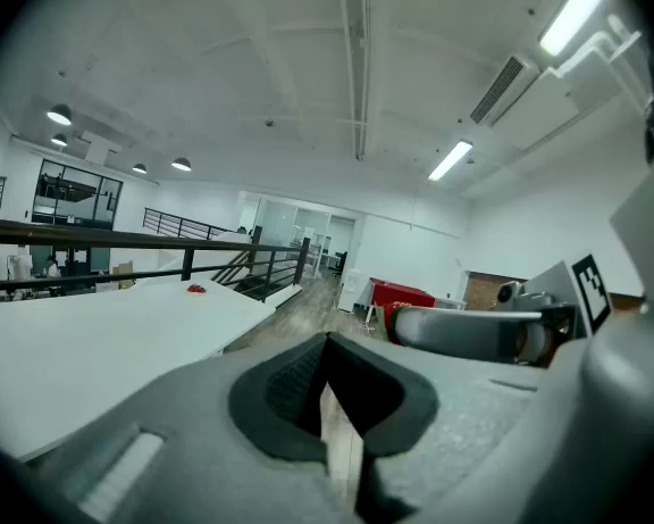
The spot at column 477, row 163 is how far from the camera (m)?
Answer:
About 2.29 metres
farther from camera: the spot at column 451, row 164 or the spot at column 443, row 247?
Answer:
The spot at column 443, row 247
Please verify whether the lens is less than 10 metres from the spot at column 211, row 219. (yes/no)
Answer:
Yes
